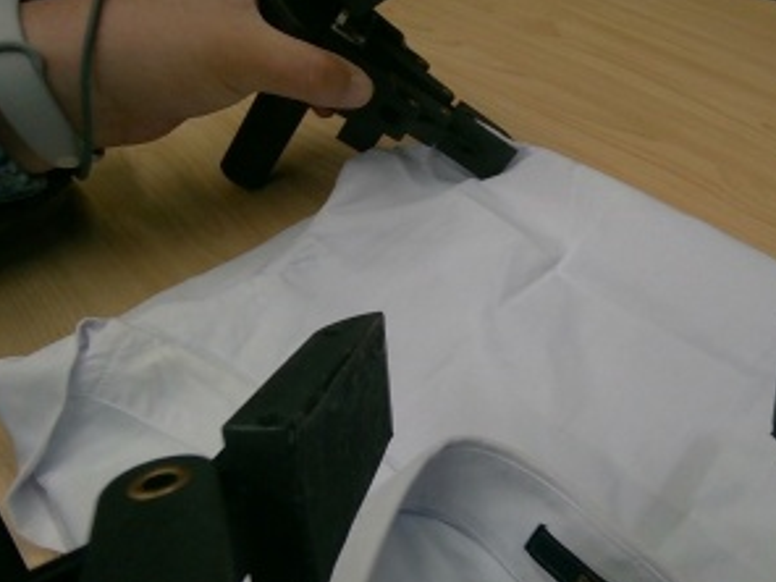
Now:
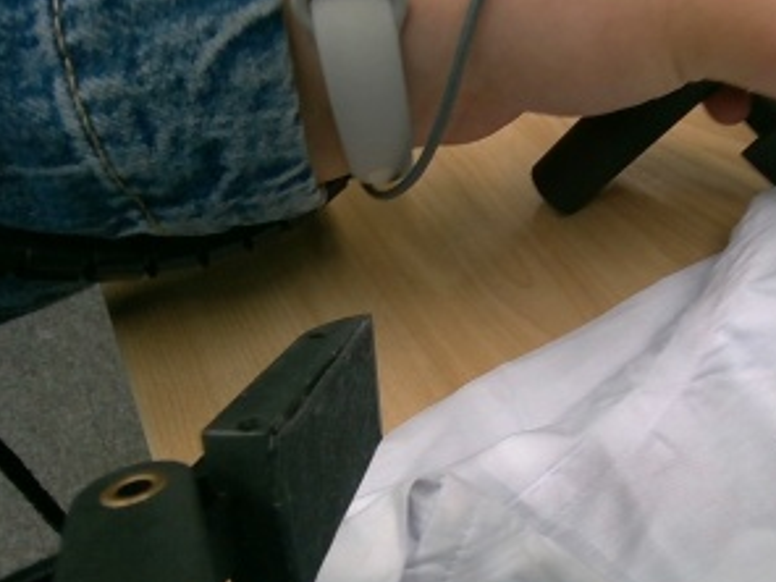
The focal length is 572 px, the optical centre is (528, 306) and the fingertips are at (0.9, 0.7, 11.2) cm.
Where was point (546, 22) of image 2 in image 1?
[135, 65]
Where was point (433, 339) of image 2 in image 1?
[148, 273]
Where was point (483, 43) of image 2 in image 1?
[100, 78]
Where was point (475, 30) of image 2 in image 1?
[90, 71]
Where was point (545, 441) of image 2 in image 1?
[189, 303]
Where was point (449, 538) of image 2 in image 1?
[109, 344]
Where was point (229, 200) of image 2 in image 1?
out of view
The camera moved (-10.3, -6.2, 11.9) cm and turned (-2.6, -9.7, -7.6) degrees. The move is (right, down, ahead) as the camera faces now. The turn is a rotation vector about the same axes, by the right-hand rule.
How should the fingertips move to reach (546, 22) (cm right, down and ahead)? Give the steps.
In image 1: (135, 65)
Lens distortion: small
Corrected for the turn = (135, 65) rotated by (2.6, 9.7, 7.6) degrees = (290, 16)
Disparity in x = 290 - 546 = -256 px
Pixels from centre = 290 - 528 = -238 px
Depth = (focal length * move right - pixels from centre * move ahead) / disparity = (572 * (-10.3) - (-238) * 11.9) / (-256) = (-5891.6 - (-2832.2)) / (-256) = -3059.4 / (-256) = 12.0 cm
Right of the camera = (x - centre x) * depth / focal length = (546 - 528) * 12.0 / 572 = 0.4 cm
Down from the camera = (y - centre y) * depth / focal length = (22 - 306) * 12.0 / 572 = -6.0 cm
From the fingertips = (right, down, depth) - fingertips = (0.4, -6.0, 12.0) - (0.9, 0.7, 11.2) = (-0.5, -6.7, 0.8) cm
Would closing now pinch that exact spot? no
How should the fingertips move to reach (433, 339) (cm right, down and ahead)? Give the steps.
In image 1: (148, 273)
Lens distortion: small
Corrected for the turn = (148, 273) rotated by (2.6, 9.7, 7.6) degrees = (281, 211)
Disparity in x = 281 - 433 = -152 px
Pixels from centre = 281 - 528 = -247 px
Depth = (focal length * move right - pixels from centre * move ahead) / disparity = (572 * (-10.3) - (-247) * 11.9) / (-152) = (-5891.6 - (-2939.3)) / (-152) = -2952.3 / (-152) = 19.4 cm
Right of the camera = (x - centre x) * depth / focal length = (433 - 528) * 19.4 / 572 = -3.2 cm
Down from the camera = (y - centre y) * depth / focal length = (339 - 306) * 19.4 / 572 = 1.1 cm
From the fingertips = (right, down, depth) - fingertips = (-3.2, 1.1, 19.4) - (0.9, 0.7, 11.2) = (-4.1, 0.4, 8.2) cm
Would closing now pinch that exact spot? no
